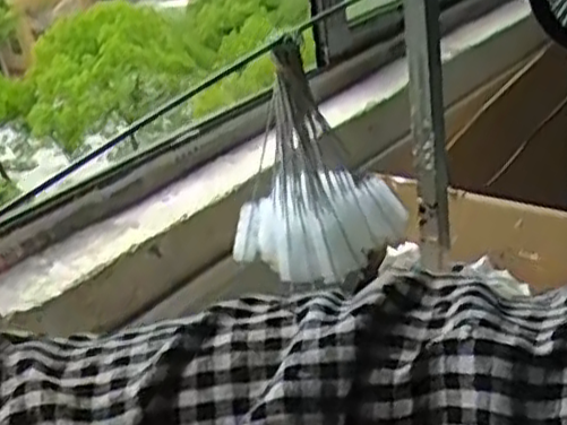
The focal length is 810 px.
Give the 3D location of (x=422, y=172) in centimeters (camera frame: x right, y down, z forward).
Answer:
(14.0, -4.1, 81.7)

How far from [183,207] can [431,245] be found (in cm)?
26.4

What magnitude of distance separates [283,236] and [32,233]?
286mm

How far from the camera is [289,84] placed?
0.61 m

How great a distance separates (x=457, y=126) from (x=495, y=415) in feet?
3.40

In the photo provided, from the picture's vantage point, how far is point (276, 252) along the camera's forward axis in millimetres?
668

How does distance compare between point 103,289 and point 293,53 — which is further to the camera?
point 103,289

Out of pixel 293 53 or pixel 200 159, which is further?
pixel 200 159

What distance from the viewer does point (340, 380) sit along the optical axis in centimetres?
24.6

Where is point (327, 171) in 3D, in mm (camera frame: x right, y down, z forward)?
(35, -33, 650)

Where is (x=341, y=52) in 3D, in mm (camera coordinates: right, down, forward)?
(77, -215, 1086)

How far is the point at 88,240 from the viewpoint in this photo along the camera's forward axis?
32.24 inches

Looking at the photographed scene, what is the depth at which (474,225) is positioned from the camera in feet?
3.17

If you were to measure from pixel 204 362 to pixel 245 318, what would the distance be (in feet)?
0.09

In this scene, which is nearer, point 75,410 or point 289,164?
point 75,410

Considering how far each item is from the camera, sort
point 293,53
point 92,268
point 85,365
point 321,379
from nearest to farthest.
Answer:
point 321,379 < point 85,365 < point 293,53 < point 92,268

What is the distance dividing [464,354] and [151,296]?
2.104 ft

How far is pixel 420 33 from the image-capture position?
74.1 cm

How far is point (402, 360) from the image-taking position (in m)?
0.25

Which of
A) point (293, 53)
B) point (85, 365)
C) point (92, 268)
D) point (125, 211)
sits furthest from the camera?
point (125, 211)

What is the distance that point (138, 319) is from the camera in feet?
2.80

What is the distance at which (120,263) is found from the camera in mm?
789

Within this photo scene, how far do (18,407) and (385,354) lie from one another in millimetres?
117
